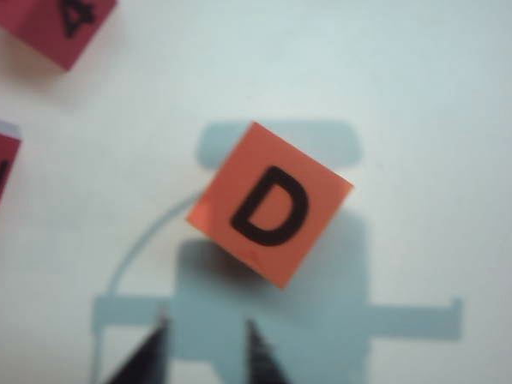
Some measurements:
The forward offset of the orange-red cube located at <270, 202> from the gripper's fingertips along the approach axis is 7 centimetres.
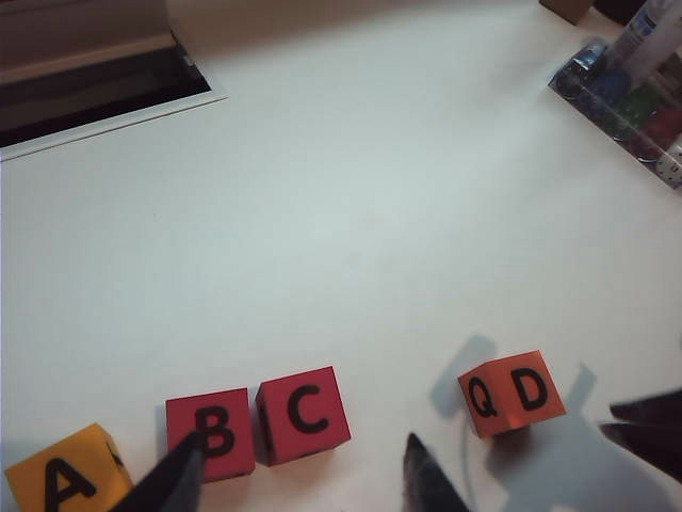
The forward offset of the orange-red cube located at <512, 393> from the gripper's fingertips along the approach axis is 21 centimetres.
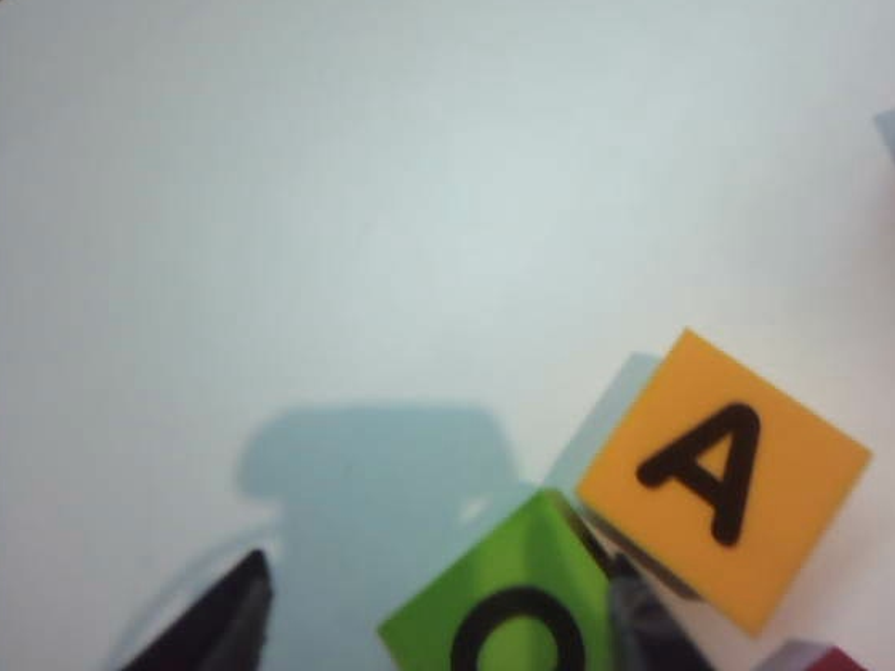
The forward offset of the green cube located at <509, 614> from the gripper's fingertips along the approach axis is 5 centimetres.
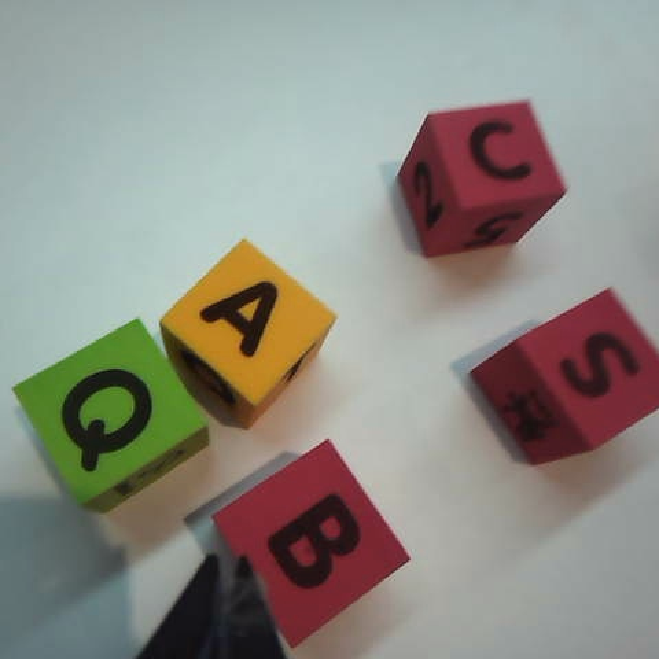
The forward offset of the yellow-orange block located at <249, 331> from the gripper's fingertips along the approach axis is 14 centimetres.
